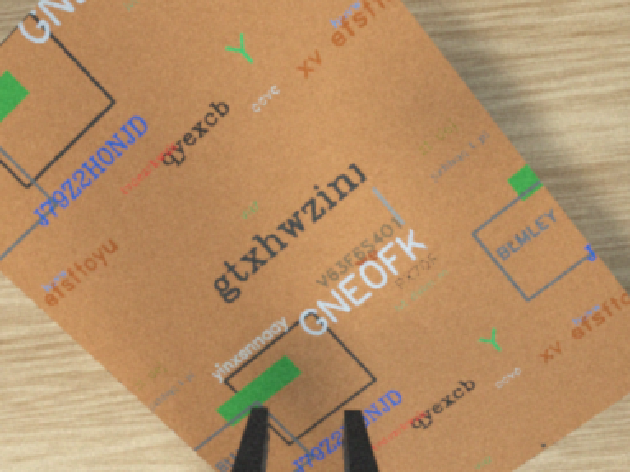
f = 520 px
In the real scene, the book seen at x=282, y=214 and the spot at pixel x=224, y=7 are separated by 6.3 cm, point to point.
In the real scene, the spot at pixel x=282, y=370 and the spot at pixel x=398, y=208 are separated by 6.8 cm, point to point.
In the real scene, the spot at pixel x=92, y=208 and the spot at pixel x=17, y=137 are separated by 3.0 cm, point to point.
